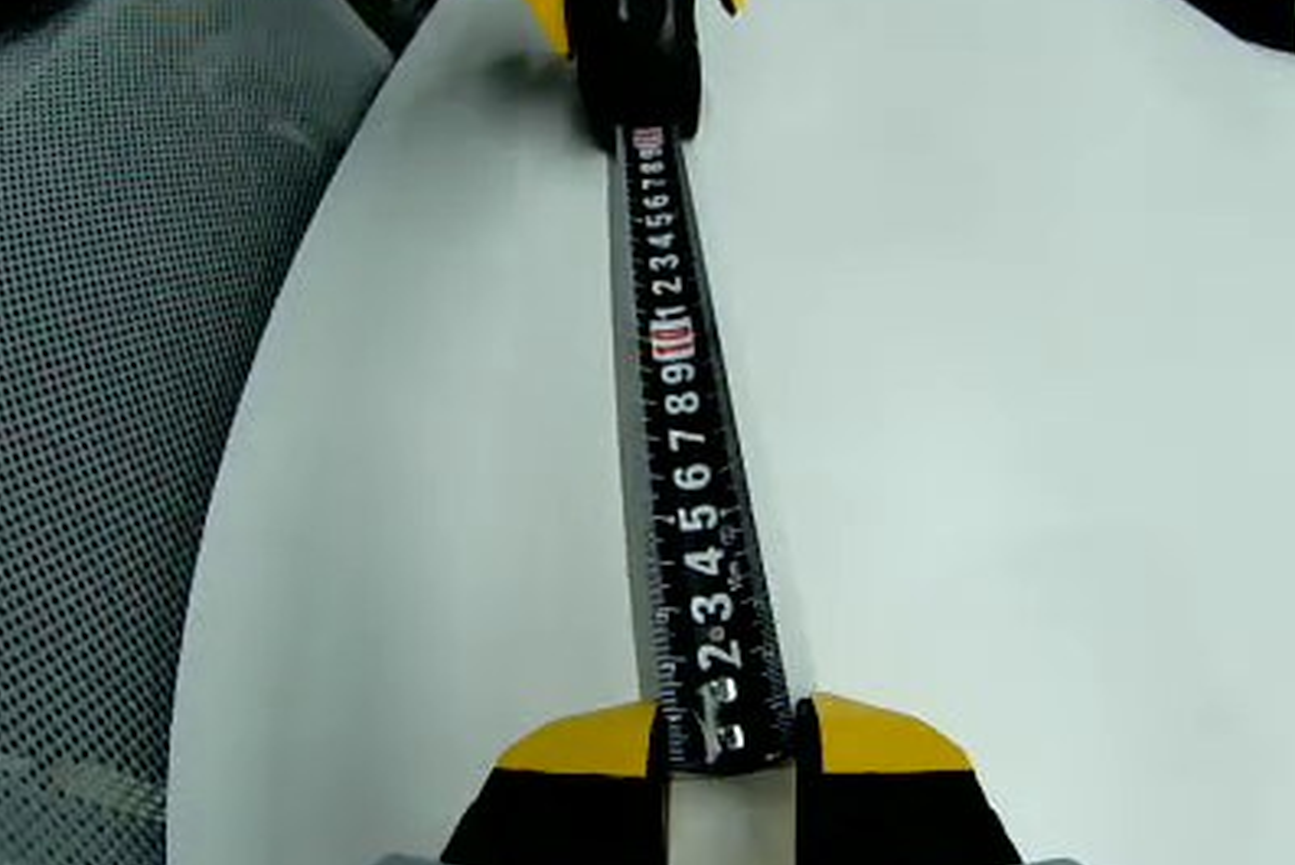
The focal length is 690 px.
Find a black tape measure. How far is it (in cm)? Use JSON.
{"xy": [722, 693], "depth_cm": 11.7}
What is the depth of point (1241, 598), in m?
0.131
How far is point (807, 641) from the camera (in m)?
0.137
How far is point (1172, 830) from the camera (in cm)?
10.0
